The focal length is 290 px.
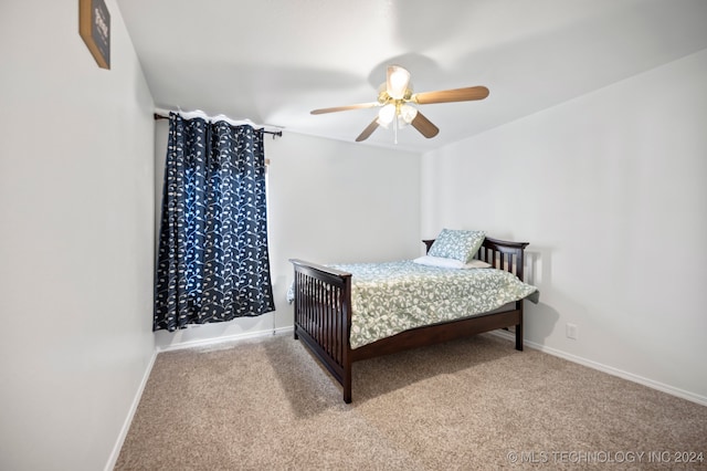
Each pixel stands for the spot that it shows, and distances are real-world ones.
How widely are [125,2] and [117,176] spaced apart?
92cm

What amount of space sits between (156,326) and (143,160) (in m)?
1.46

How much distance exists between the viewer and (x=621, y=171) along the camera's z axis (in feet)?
7.54

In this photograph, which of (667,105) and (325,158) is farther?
(325,158)

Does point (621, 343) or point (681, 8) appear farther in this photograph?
point (621, 343)

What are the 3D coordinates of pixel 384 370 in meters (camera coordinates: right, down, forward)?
(0.26, 1.12, 2.37)

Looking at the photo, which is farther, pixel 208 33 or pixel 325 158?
pixel 325 158

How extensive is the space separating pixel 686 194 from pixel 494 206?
1453 mm

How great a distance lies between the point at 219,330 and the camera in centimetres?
300

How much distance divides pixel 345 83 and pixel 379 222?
1.99m

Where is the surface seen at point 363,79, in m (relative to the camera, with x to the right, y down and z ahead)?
(0.08, -1.21, 2.22)

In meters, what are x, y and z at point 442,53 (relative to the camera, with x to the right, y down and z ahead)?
(0.59, -1.21, 1.91)

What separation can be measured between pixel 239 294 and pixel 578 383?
120 inches

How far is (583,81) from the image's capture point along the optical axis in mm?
2285

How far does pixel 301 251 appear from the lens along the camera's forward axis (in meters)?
3.39

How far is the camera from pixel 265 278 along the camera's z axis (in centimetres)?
308

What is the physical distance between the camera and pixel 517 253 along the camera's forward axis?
2855mm

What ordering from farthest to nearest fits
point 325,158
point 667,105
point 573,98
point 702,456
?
point 325,158 > point 573,98 > point 667,105 > point 702,456

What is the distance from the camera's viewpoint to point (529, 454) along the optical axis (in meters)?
1.46

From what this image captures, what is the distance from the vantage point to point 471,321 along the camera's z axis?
253 centimetres

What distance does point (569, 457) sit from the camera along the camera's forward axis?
4.76 ft

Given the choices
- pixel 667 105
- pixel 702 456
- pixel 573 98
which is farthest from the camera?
pixel 573 98

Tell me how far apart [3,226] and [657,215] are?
339cm
